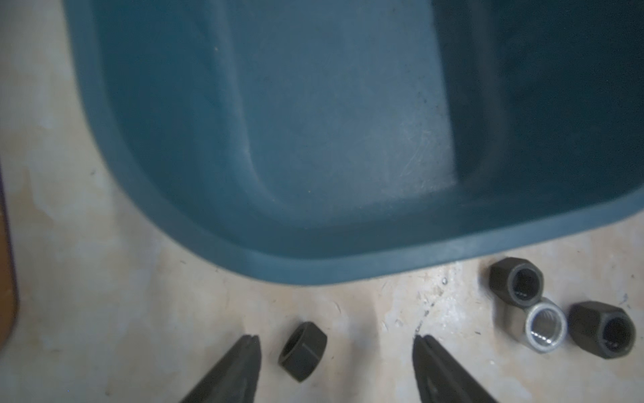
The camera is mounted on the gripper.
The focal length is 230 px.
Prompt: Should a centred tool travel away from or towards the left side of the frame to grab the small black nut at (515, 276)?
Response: away from

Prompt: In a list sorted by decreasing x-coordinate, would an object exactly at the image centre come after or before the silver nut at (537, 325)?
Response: after

